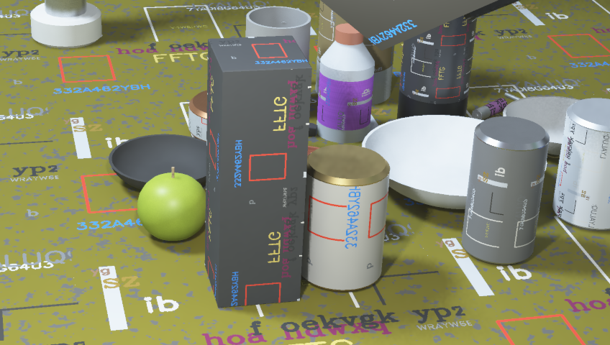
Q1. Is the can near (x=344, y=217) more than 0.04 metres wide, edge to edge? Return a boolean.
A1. True

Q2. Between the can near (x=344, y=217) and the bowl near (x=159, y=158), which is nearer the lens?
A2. The can.

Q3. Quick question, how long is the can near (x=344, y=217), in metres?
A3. About 0.13 metres.

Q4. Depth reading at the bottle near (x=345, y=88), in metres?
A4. About 1.36 metres.

